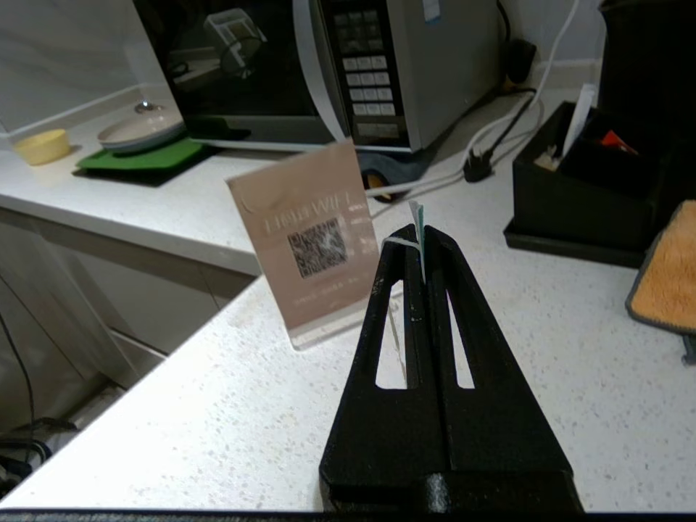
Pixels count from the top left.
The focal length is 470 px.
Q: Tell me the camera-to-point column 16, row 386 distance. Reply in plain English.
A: It's about 1.224 meters away.
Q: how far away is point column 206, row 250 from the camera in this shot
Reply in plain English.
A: Estimated at 0.637 meters.
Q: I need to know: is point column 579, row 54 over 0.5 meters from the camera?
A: yes
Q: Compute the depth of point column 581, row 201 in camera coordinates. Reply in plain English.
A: Roughly 0.391 meters from the viewpoint.
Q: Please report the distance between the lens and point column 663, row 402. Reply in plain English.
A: 0.292 meters.
